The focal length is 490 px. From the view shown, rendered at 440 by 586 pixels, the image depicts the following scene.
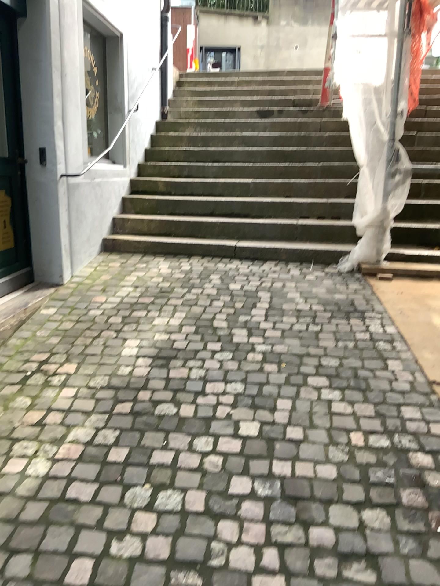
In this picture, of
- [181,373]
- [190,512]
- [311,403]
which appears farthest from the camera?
[181,373]

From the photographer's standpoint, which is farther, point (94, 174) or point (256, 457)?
point (94, 174)

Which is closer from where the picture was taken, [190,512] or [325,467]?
[190,512]

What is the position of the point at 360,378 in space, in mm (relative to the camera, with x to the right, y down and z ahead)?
(714, 463, 2479)

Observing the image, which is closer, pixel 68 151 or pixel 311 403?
pixel 311 403

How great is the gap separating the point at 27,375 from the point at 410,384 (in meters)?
1.95

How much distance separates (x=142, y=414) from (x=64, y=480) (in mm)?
470

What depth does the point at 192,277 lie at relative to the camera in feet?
12.6

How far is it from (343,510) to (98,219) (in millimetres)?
3350

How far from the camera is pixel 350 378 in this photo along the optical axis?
248 centimetres

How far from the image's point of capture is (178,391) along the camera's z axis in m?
2.39

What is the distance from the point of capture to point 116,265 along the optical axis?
4.09 m

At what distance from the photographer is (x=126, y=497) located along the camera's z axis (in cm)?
177

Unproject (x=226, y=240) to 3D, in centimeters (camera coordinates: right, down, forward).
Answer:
(7, -43, 455)

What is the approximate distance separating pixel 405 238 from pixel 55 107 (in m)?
3.07

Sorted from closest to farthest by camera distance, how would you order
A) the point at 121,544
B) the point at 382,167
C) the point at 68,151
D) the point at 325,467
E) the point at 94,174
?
the point at 121,544, the point at 325,467, the point at 68,151, the point at 94,174, the point at 382,167

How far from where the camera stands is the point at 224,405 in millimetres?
2287

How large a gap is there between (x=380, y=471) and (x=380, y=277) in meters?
2.11

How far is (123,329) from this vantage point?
3016 mm

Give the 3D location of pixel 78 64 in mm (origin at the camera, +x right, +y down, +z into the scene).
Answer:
(-1077, -1700, 3729)

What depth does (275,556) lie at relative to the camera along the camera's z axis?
1.54m

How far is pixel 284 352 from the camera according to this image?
273 centimetres

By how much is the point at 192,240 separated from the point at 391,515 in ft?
10.6
